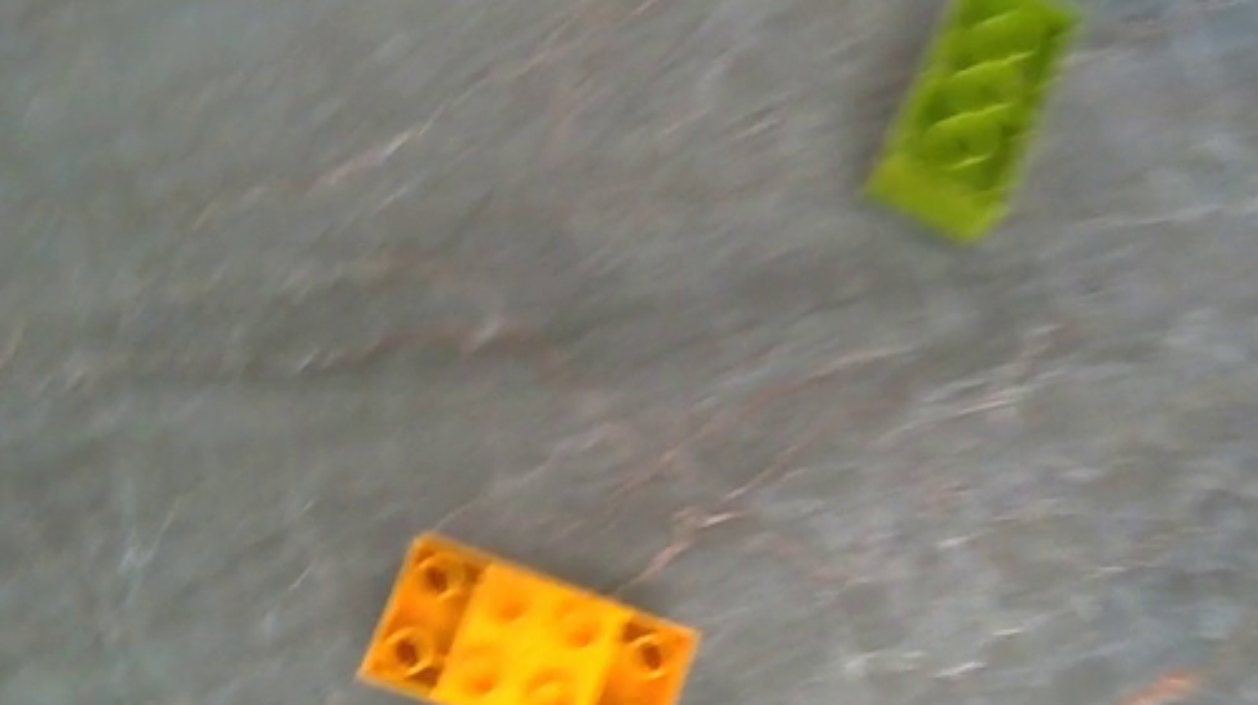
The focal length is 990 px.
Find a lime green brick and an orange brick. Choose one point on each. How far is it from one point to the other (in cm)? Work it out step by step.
Lime green brick: at (967, 106), depth ≈ 24.7 cm
Orange brick: at (528, 653), depth ≈ 20.9 cm
Gap across the image ≈ 16.6 cm
Depth gap = 24.7 - 20.9 = 3.8 cm
Straight-line distance = sqrt(gap across the image^2 + depth gap^2) = sqrt(16.6^2 + 3.8^2) = 17.0 cm
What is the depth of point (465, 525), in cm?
23.1
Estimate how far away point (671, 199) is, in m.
0.252
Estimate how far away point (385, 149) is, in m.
0.243
